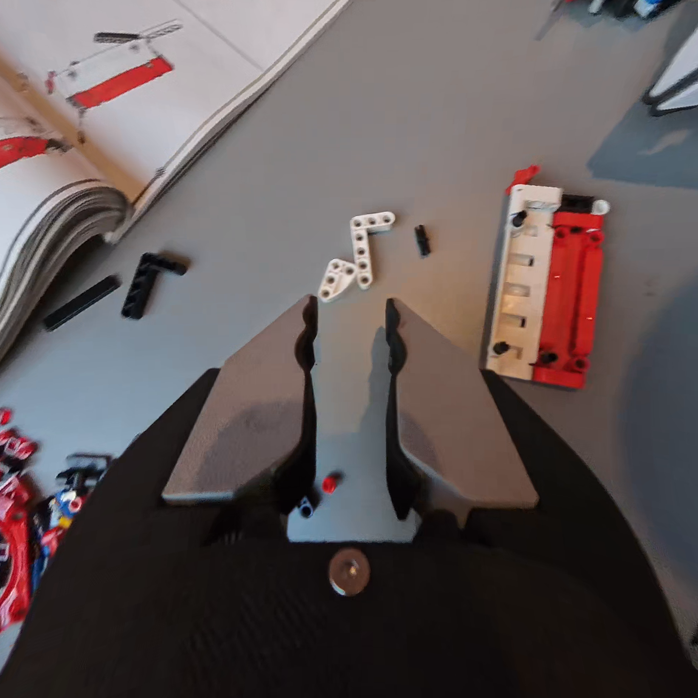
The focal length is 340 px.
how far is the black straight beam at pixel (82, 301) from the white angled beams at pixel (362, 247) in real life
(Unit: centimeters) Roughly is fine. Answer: My estimate is 17 centimeters.
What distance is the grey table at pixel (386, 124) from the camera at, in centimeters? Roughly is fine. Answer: Approximately 19 centimeters.
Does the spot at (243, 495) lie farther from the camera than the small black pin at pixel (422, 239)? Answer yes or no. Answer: no
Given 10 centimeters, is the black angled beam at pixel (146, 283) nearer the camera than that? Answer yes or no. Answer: no
